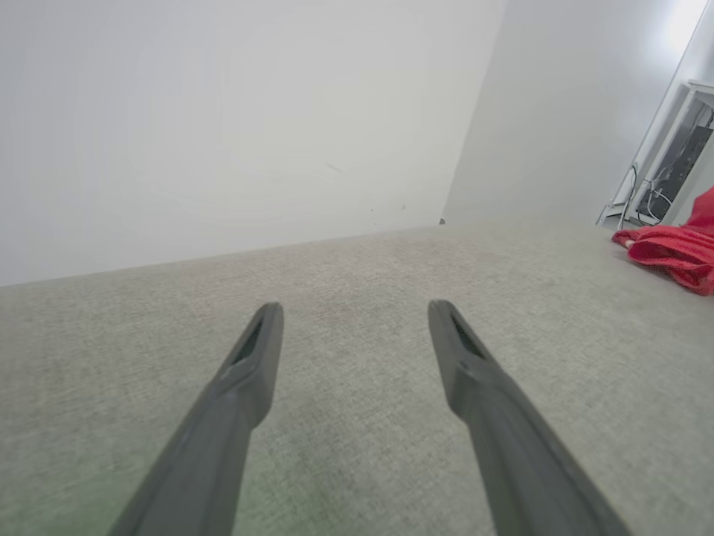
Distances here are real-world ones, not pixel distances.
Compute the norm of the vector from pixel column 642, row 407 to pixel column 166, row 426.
201 millimeters
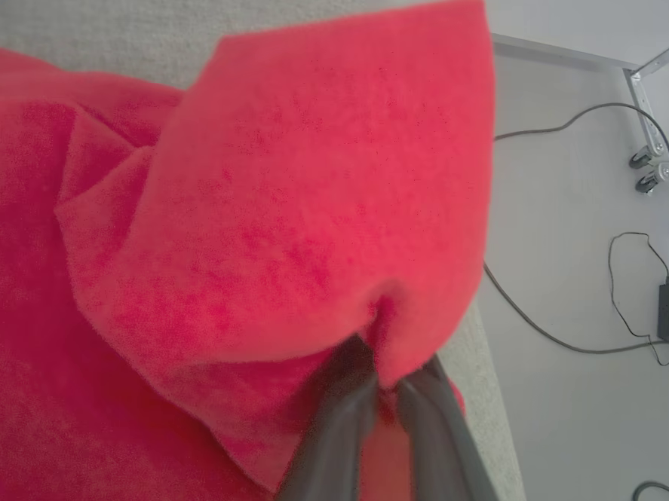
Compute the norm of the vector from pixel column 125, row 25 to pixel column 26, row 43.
44 millimeters
